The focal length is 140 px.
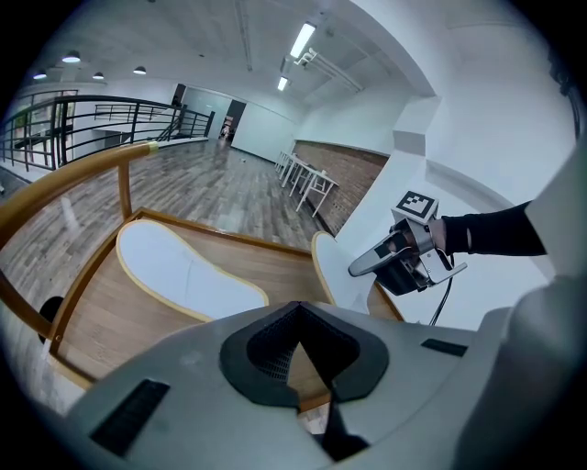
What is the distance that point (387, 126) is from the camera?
4.588ft

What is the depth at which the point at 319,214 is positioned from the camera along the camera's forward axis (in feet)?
8.62

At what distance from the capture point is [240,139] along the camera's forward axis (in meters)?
4.67

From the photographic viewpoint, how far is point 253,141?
477.4 centimetres

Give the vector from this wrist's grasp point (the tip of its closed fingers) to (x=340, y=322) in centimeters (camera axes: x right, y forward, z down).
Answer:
(1.7, -3.9, -0.2)

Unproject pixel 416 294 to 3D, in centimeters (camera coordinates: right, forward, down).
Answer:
(105.9, 95.0, 52.3)

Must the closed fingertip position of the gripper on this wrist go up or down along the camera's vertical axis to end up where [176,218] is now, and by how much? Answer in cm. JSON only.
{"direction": "up", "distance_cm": 8.6}

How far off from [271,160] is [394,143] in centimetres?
503.7

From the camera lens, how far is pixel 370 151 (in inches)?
65.50

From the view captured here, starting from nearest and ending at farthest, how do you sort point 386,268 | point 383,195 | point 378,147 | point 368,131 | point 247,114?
point 386,268 < point 383,195 < point 378,147 < point 368,131 < point 247,114

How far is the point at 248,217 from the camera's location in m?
1.61

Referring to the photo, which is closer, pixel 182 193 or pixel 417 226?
pixel 417 226

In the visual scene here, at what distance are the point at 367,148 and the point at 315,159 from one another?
1.91 m

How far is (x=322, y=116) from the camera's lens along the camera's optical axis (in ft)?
10.74

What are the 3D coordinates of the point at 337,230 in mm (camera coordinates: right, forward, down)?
(631, 2091, -65)

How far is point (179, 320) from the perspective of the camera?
12.3 cm

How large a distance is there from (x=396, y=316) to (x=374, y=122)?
249.7 cm

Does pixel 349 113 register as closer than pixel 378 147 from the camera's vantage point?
No

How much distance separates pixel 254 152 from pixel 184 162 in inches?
139.46

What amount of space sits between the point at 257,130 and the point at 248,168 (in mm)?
2543

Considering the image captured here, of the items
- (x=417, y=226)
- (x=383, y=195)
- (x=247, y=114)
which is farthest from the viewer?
(x=247, y=114)

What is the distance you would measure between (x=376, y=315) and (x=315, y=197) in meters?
2.78

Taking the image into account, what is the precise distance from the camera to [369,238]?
134.5 cm

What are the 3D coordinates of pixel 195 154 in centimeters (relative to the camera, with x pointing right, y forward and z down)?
(-243.1, 263.8, -193.7)

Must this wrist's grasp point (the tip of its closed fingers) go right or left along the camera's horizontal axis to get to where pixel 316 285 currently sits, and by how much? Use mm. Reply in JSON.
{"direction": "right", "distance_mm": 35}

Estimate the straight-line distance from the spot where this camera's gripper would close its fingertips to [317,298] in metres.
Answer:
0.17

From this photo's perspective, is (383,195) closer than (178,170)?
Yes
